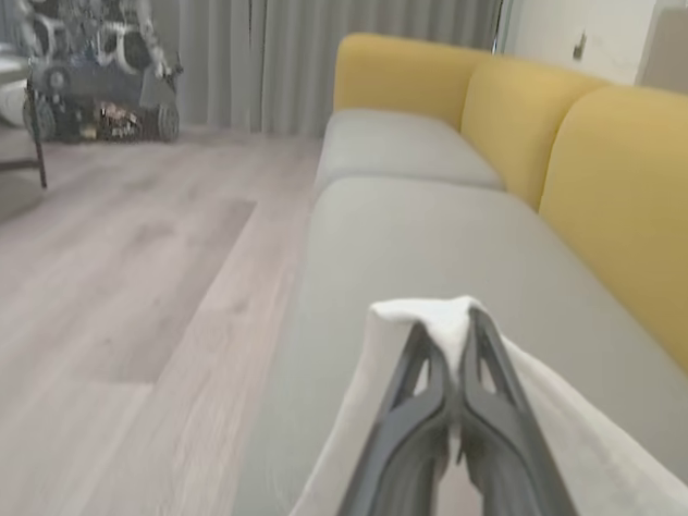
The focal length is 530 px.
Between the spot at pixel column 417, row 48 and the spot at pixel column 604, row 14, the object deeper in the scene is the spot at pixel column 417, row 48.
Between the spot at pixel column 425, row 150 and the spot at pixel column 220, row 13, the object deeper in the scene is the spot at pixel column 220, row 13.
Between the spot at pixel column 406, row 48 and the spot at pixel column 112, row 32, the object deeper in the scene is the spot at pixel column 112, row 32.
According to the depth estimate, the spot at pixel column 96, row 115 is 2.93 metres from the camera.
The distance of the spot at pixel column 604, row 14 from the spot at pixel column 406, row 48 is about 1.03 metres.
